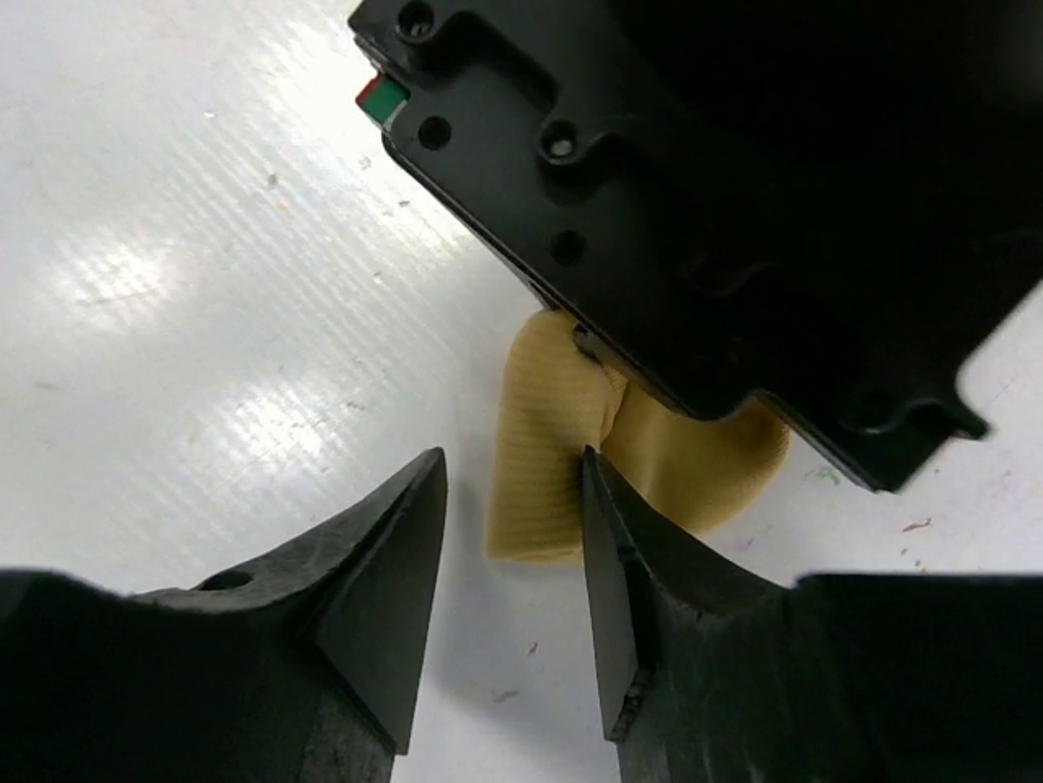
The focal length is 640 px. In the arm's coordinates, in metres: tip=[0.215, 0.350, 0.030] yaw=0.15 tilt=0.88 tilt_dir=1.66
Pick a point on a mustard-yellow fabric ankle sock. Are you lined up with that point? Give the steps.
Mustard-yellow fabric ankle sock: at (701, 472)
Going straight down, the gripper lands at: (511, 465)
Offset right in the image ≈ 0.048 m
Offset up in the image ≈ -0.003 m
Image right, in the arm's axes = (cos(yaw), sin(yaw)) = (cos(0.15), sin(0.15)) = (0.989, 0.149)
Image up, in the arm's axes = (-sin(yaw), cos(yaw)) = (-0.149, 0.989)
Move = offset right × image right + offset up × image up = 0.048 × (0.989, 0.149) + (-0.003) × (-0.149, 0.989) = (0.048, 0.004) m
Target = tip + move = (0.215, 0.350) + (0.048, 0.004) = (0.263, 0.354) m
Distance to move = √(0.048² + 0.004²) = 0.048 m
Lined up (within 0.02 m)? 0.048 ≥ 0.02, so no
